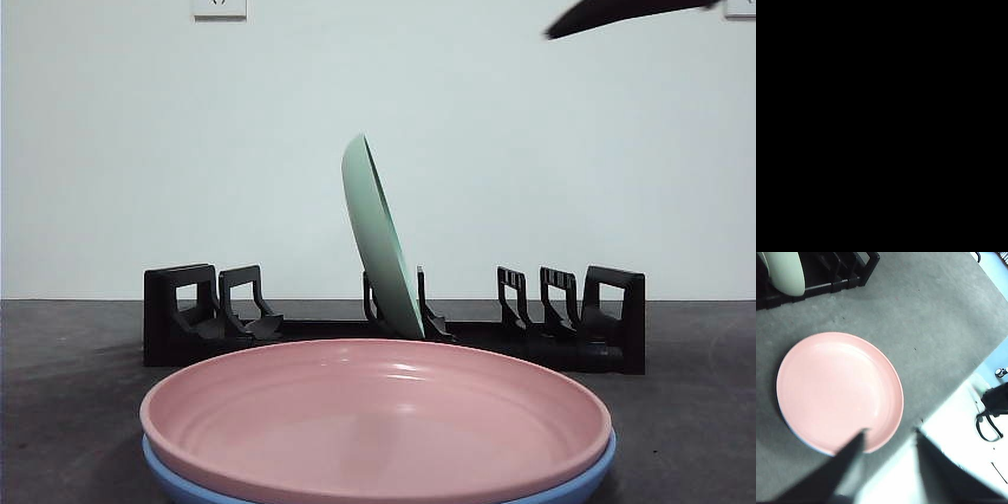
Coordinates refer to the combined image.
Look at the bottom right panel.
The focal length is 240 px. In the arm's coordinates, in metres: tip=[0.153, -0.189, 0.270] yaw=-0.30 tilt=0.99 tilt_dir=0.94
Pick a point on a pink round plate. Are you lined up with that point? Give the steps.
Pink round plate: at (840, 390)
Spot straight below the gripper: (806, 490)
Error right in the image: about 0.023 m
Error up in the image: about 0.148 m
Image right, in the arm's axes = (cos(yaw), sin(yaw)) = (cos(-0.30), sin(-0.30)) = (0.955, -0.296)
Image up, in the arm's axes = (-sin(yaw), cos(yaw)) = (0.296, 0.955)
Move = error right * image right + error up * image up = 0.023 * (0.955, -0.296) + 0.148 * (0.296, 0.955) = (0.066, 0.135) m
Target = tip + move = (0.153, -0.189) + (0.066, 0.135) = (0.219, -0.054) m
Length of the move = sqrt(0.066^2 + 0.135^2) = 0.150 m
Lined up (within 0.02 m)? 0.150 >= 0.02, so no
